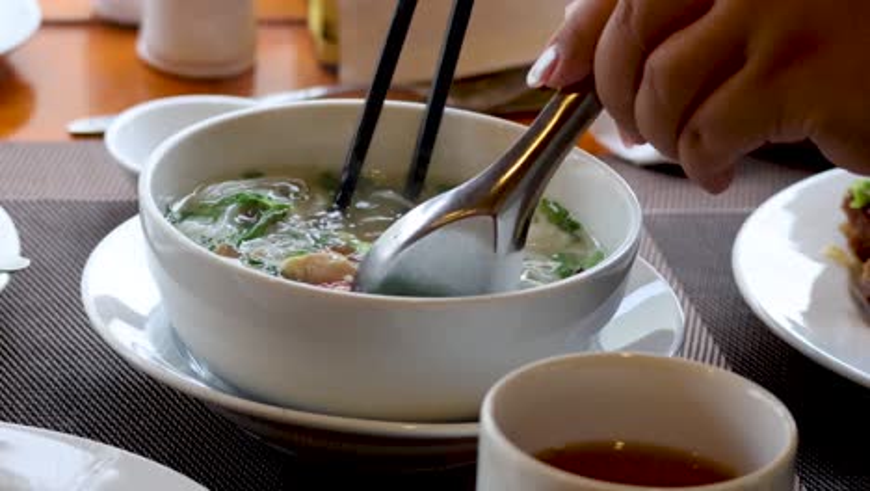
Input: Set the gripper width for the spoon handle: how wide is it in centimetres?
Output: 1.6
Input: How far is the metal spoon at pixel (478, 214) from me, looking through this camera in centimetres?
Output: 72.0
Input: Work out how long the white bowl rim at pixel (361, 296) is. Answer in centimetres.
Output: 16.7
Input: How much does the white plate under bowl at pixel (300, 430) measure along its longest side in centimetres?
Output: 19.7
